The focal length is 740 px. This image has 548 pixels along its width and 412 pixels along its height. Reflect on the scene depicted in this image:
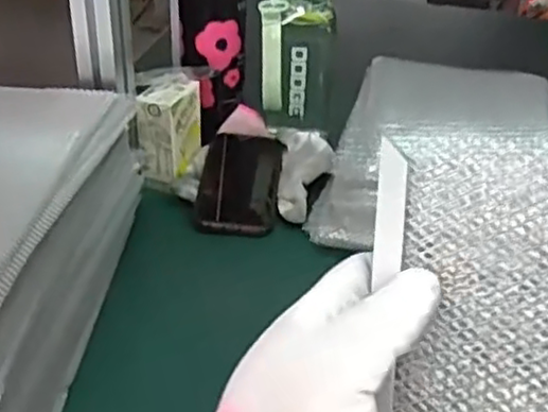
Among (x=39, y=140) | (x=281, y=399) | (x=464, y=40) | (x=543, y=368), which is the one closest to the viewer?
(x=281, y=399)

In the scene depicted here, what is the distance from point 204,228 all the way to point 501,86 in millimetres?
351

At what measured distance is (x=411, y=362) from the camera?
27.7 cm

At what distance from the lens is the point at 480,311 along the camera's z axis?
0.28 m

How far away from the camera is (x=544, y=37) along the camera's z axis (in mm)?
1273

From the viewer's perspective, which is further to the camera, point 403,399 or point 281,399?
point 403,399

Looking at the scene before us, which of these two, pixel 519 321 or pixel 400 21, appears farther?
pixel 400 21

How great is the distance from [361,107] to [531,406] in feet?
1.85

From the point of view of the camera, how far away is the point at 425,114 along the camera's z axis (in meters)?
0.76

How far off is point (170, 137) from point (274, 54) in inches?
6.04

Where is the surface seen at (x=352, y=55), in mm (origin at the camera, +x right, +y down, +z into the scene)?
(156, -298, 1463)

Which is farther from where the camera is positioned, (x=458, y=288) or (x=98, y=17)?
(x=98, y=17)

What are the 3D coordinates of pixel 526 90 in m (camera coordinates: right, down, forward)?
(0.271, -0.124, 0.784)

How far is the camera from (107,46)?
0.70m

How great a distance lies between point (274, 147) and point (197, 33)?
0.502 ft

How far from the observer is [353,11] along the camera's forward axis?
144.5 cm

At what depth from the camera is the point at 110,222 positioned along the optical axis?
0.66 meters

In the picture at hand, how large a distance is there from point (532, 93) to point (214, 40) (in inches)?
13.71

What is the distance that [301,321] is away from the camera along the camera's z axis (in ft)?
0.91

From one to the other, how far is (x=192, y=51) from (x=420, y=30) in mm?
714

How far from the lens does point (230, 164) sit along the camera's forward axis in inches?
36.67

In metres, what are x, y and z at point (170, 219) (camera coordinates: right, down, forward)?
(-0.104, 0.013, 0.746)

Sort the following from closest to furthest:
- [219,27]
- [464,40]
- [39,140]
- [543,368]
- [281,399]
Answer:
[281,399], [543,368], [39,140], [219,27], [464,40]
